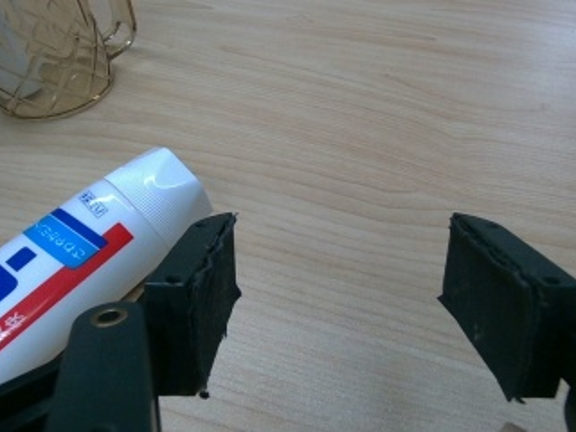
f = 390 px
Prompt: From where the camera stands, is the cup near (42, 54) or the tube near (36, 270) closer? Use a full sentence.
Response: From the camera's viewpoint, the closer of the cup near (42, 54) and the tube near (36, 270) is the tube.

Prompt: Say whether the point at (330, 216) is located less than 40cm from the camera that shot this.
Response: yes

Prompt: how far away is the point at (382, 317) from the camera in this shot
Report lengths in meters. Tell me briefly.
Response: The point at (382, 317) is at a depth of 0.150m.

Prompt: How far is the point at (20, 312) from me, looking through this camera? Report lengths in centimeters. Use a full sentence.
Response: In this image, the depth of the point at (20, 312) is roughly 12.7cm.

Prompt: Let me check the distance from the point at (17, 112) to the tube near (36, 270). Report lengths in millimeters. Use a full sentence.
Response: The real-world distance between the point at (17, 112) and the tube near (36, 270) is approximately 143mm.

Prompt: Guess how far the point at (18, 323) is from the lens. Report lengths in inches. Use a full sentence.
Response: Seen from the camera, the point at (18, 323) lies at a depth of 5.0in.

